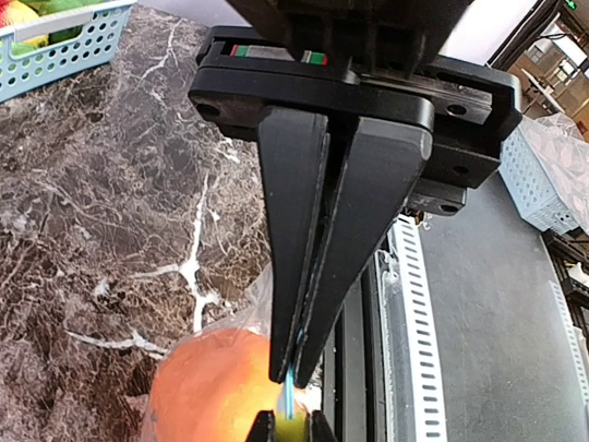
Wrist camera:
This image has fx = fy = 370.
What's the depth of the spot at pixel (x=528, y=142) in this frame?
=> Around 55.3 centimeters.
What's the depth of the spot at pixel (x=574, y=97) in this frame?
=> Around 330.0 centimeters.
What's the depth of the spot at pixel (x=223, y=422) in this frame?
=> Around 12.2 centimeters.
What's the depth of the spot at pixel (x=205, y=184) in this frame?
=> Around 32.1 centimeters.
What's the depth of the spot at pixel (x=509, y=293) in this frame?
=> Around 44.8 centimeters.
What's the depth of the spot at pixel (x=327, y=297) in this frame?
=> Around 9.8 centimeters.
